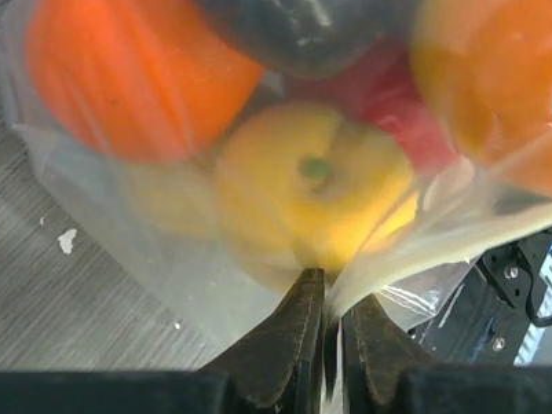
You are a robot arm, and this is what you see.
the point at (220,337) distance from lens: 27.1 cm
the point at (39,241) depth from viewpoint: 23.1 cm
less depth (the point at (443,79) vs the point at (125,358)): The point at (443,79)
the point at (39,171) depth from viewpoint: 23.2 cm
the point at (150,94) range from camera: 14.8 cm
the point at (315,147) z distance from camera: 14.0 cm
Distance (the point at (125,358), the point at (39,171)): 8.8 cm
